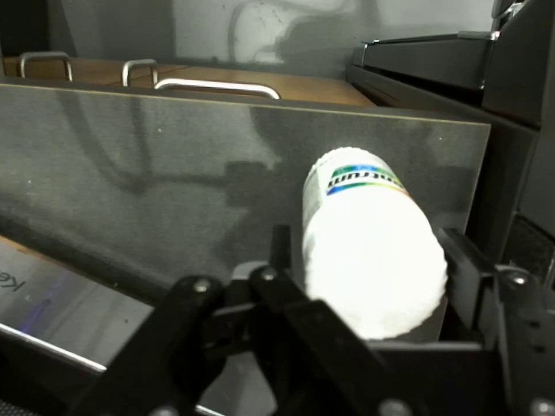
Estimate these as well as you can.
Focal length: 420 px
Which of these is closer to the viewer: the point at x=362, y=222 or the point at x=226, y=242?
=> point at x=362, y=222
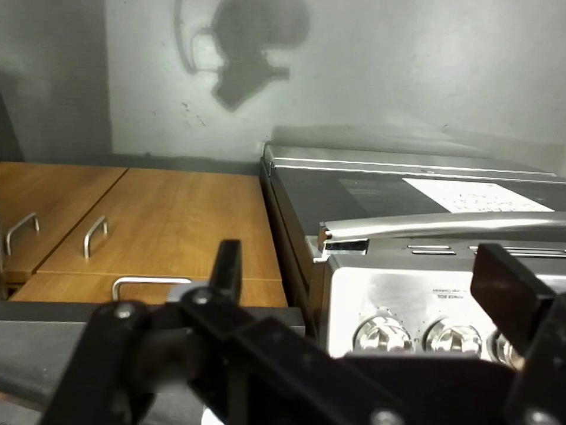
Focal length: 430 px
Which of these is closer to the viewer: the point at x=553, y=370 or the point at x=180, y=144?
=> point at x=553, y=370
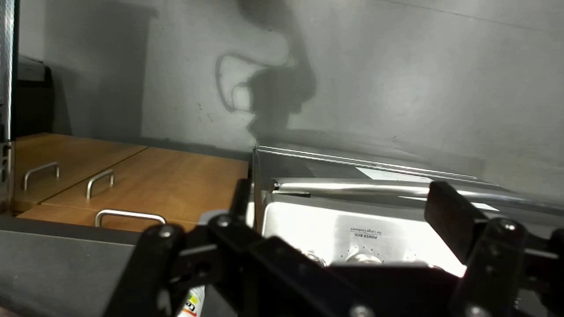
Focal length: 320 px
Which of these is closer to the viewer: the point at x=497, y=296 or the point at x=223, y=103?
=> point at x=497, y=296
